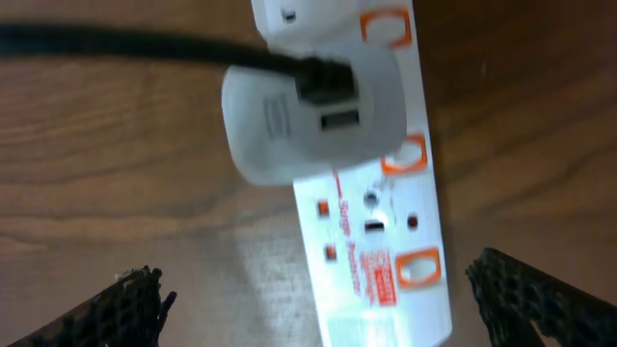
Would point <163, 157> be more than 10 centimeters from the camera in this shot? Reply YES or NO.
YES
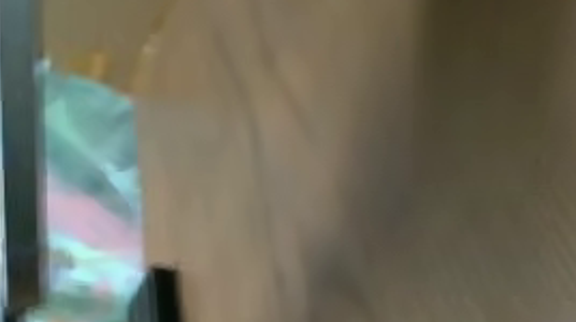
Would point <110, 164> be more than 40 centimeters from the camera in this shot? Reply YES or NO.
YES
